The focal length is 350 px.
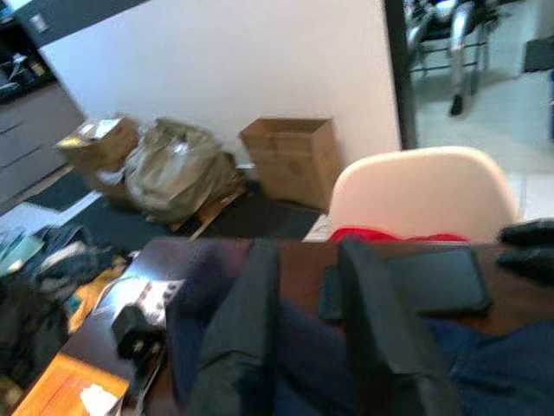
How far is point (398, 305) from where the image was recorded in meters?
0.08

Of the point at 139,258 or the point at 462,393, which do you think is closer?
the point at 462,393

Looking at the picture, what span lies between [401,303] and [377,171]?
17.15 inches

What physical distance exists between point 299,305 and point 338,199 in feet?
0.65

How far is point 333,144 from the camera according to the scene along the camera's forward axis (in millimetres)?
1455

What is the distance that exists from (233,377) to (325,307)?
0.29m

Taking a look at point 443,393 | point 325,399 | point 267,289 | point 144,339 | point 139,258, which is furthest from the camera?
point 139,258

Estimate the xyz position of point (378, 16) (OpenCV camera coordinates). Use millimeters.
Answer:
(329, -633, 1178)

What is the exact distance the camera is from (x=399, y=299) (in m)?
0.08

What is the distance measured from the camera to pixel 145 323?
38.7 centimetres

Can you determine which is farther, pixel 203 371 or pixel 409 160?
pixel 409 160

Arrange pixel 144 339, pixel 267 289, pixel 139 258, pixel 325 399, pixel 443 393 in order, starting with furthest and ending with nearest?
pixel 139 258 > pixel 144 339 > pixel 325 399 > pixel 267 289 > pixel 443 393

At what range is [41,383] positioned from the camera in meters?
0.40

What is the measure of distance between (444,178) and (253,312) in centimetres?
44.1

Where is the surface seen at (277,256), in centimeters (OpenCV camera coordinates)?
(-0.1, 1.5, 10.9)

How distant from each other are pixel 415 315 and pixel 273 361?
32mm

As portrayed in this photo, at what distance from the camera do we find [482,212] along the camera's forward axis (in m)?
0.45

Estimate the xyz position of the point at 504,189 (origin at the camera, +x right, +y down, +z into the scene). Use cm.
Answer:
(27.2, -2.1, 42.8)

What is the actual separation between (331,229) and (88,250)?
695 mm

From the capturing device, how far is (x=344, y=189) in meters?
0.52

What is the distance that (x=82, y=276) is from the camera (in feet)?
2.94

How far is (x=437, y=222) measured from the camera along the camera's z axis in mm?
475
